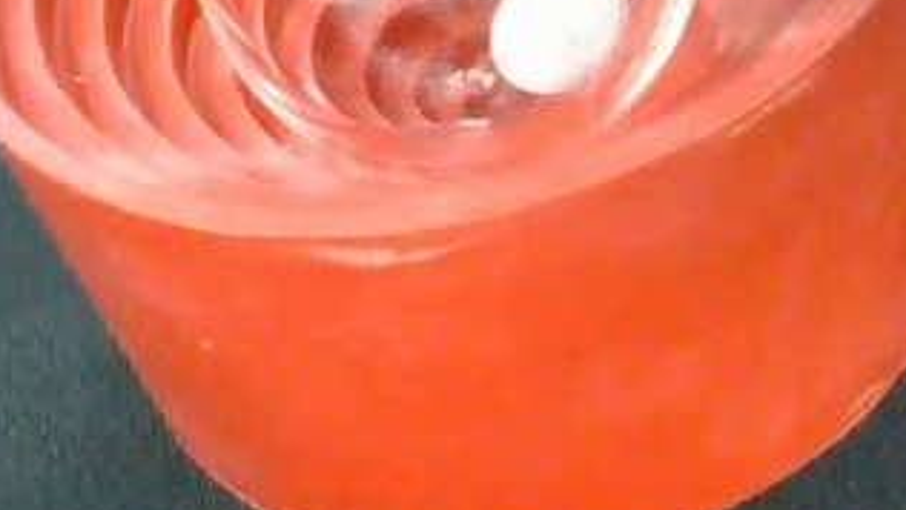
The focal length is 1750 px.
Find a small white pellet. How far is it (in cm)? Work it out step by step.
Location: (557, 21)
Opposite edges: (491, 25), (626, 25)
Size in pixels = 626 - 491 = 135 px
Physical size ~ 1.1 cm
Distance = focal length * physical size / size in pixels = 1750 * 1.1 / 135 = 14.3 cm
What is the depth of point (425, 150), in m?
0.16
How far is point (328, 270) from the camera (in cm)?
13.4
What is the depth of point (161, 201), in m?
0.14
